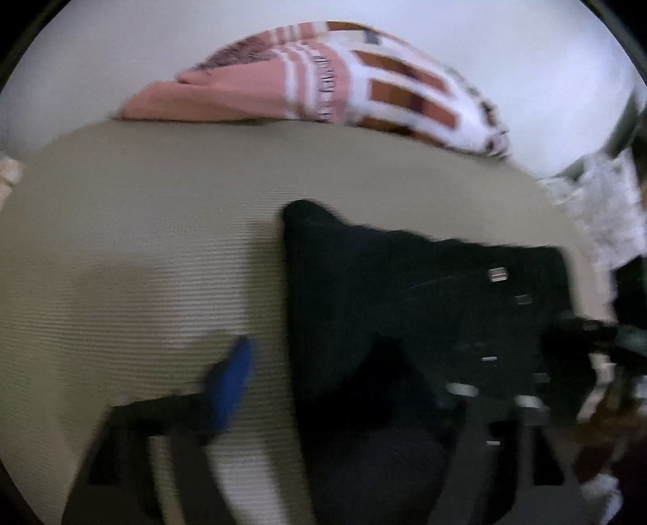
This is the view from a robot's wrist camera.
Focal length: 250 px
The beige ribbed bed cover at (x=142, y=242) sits 15 centimetres from the camera.
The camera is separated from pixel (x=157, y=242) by 16 centimetres.
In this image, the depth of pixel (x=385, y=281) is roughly 14 centimetres.
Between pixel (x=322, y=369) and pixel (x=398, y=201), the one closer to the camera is pixel (x=322, y=369).
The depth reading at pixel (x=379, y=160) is 26 centimetres.
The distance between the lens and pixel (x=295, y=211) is 18 centimetres.
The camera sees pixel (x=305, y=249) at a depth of 15 centimetres.
